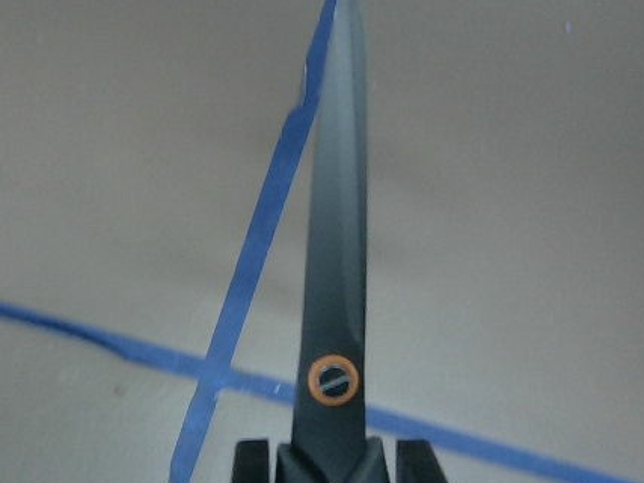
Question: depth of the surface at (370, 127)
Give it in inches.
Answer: 10.1 inches, roughly.

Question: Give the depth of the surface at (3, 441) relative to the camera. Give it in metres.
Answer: 0.272 metres or so.

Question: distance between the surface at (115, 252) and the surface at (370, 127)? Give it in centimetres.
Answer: approx 10.5 centimetres

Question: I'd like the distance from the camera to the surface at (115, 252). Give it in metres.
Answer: I'd say 0.258 metres.

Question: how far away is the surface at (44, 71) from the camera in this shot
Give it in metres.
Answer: It's about 0.240 metres away.

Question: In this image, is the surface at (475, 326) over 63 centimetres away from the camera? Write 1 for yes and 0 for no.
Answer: 0

